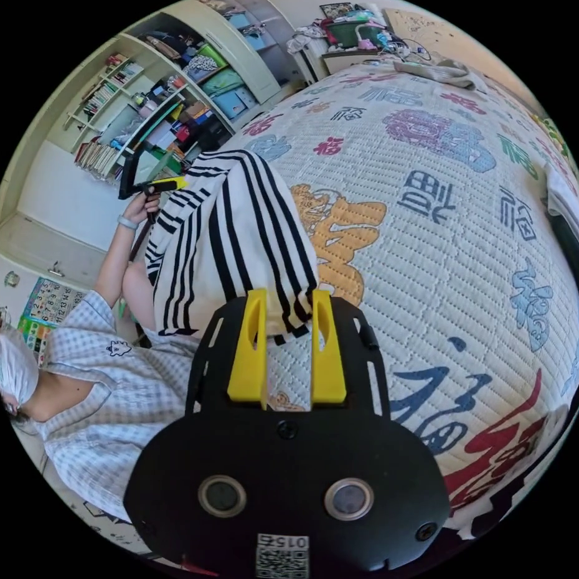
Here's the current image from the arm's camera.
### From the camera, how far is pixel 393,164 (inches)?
6.3 in.

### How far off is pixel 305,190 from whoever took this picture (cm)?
20.6 cm.

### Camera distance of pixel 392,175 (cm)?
15.8 cm.

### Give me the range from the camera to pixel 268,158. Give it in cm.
26.7 cm.

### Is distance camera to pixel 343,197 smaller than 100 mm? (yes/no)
No.

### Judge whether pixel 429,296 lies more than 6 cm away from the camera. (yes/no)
Yes.

